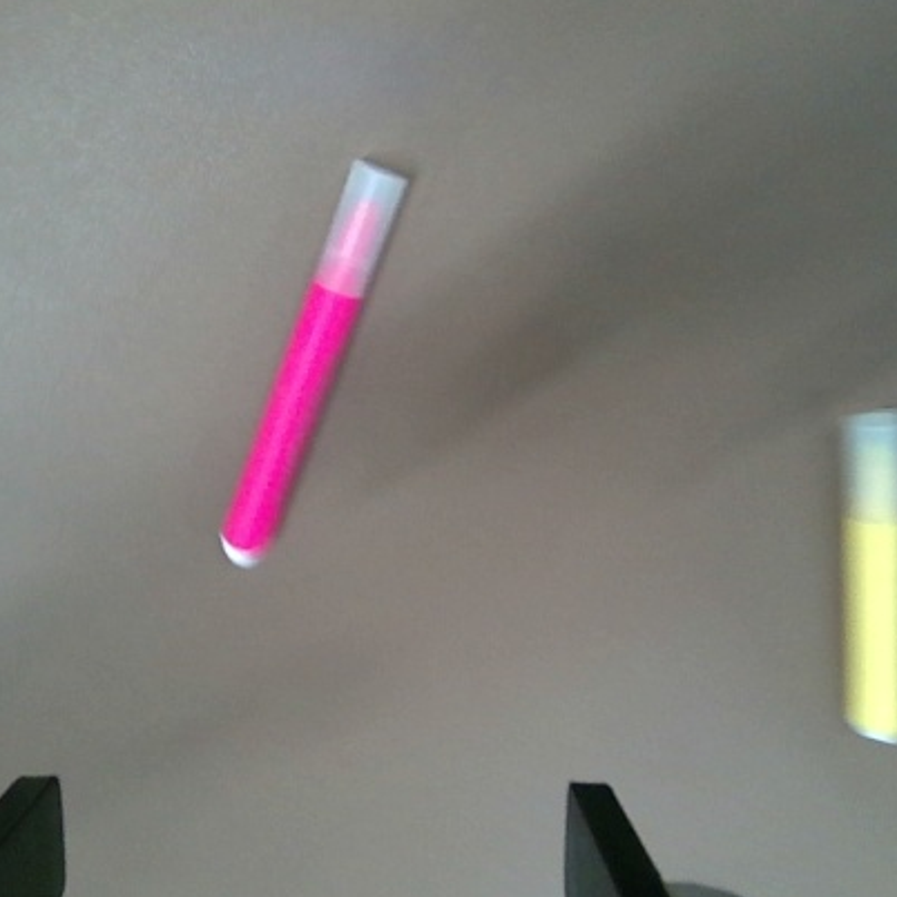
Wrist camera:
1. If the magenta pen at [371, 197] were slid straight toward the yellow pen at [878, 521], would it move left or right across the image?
right
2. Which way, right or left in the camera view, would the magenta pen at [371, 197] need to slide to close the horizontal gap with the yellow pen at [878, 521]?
right
